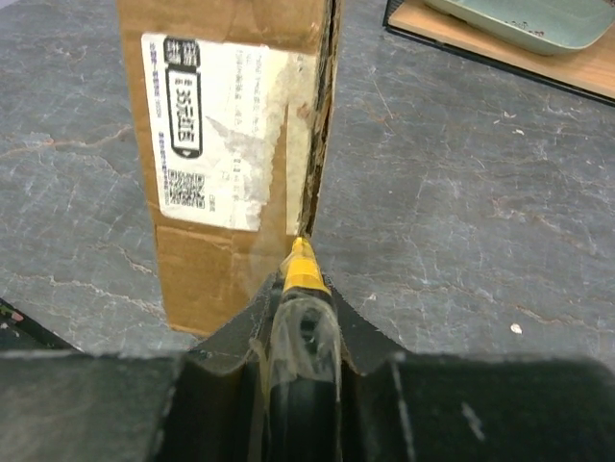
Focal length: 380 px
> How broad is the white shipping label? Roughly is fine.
Approximately 0.05m.
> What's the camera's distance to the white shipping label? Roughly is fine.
Its depth is about 0.14m.
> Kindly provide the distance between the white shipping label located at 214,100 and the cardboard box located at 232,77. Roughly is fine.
Looks like 0.01m.
